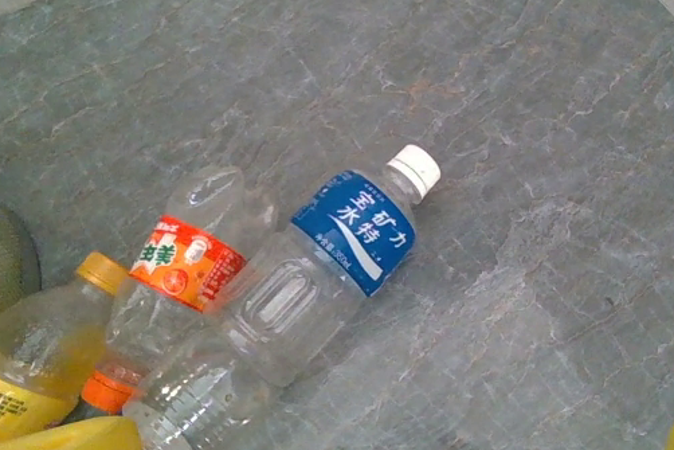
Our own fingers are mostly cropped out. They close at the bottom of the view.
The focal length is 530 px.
how much left or right till im lined up with the red-orange-label bottle at 183,265
(in centimetres) No need to be exact. 12 cm left
Must the end effector translate rightward to align with the orange bottle at 27,351? no
By how much should the gripper move forward to bring its tips level with the red-orange-label bottle at 183,265, in centimetres? No need to be exact. 19 cm
